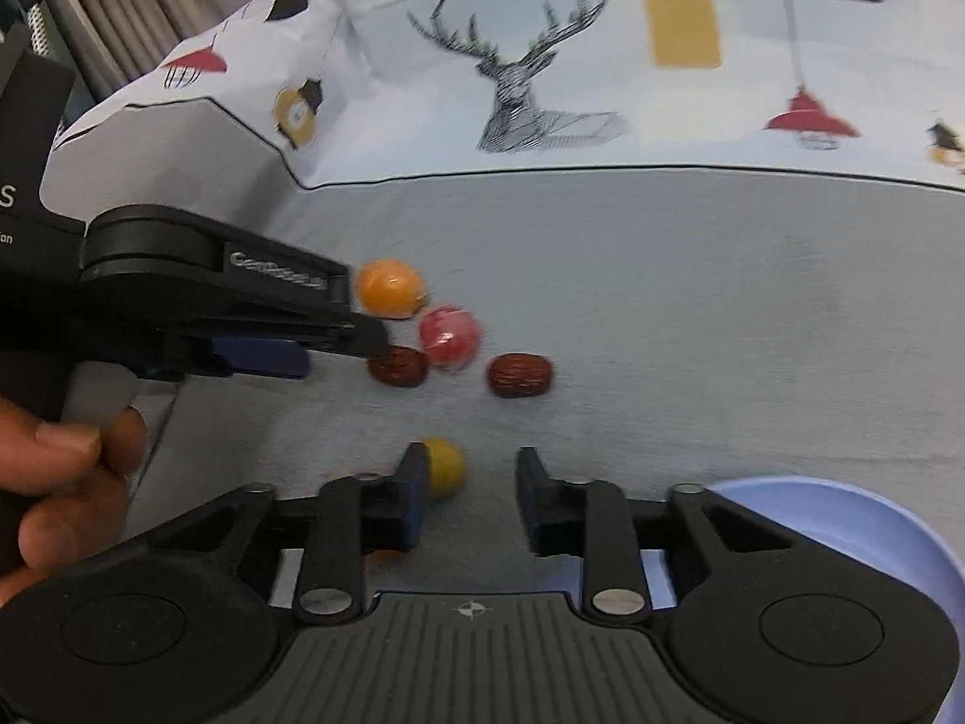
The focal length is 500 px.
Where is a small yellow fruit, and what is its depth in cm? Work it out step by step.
Pixel: (445, 467)
Opposite edges: (442, 438), (450, 495)
Apparent span = sqrt((450 - 442)^2 + (495 - 438)^2) = 58 px
Physical span: about 2.6 cm
Depth = focal length * physical span / apparent span = 500 * 2.6 / 58 = 22.4 cm
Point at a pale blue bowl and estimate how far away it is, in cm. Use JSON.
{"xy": [877, 514], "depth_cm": 12.9}
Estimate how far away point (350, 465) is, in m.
0.241
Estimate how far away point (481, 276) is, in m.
0.299
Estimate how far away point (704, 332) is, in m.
0.228
